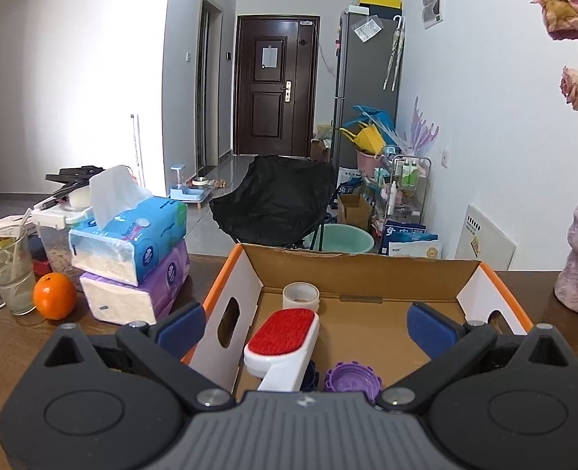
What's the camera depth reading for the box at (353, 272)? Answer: Approximately 15.6 inches
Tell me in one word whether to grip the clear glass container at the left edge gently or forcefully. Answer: Gently
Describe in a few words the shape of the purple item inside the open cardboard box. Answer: Round, like a ring
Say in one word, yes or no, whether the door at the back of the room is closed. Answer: Yes
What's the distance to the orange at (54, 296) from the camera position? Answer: Approximately 12.3 inches
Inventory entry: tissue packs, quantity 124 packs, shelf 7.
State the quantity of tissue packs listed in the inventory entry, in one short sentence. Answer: The listed quantity is 124 packs.
